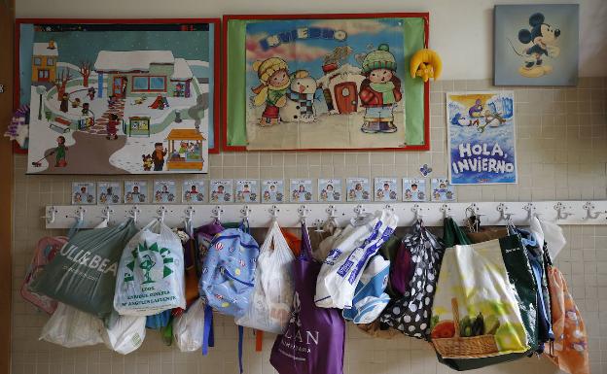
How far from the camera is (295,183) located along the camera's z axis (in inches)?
79.2

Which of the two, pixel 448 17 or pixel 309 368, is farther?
pixel 448 17

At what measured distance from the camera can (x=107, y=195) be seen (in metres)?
2.02

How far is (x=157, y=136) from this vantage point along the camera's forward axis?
6.53 ft

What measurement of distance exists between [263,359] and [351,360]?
1.25ft

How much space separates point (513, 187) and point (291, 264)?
101 cm

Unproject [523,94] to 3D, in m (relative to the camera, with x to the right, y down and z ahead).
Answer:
(0.96, -0.40, 2.02)

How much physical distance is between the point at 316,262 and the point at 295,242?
14 centimetres

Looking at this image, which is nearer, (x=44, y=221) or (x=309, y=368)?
(x=309, y=368)

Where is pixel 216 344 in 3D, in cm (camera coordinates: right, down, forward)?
(-38, 68, 201)

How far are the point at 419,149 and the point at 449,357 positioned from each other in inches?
33.2

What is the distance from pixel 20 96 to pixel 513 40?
215cm

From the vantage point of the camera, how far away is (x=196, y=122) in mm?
1993

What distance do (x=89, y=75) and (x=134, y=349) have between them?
46.2 inches

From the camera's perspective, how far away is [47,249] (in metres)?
1.93

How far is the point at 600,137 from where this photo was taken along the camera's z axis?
2020 millimetres

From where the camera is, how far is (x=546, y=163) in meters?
2.01

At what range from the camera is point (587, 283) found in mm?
1994

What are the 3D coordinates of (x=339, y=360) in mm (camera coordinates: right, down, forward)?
(137, 652, 1740)

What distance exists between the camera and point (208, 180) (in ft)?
6.64
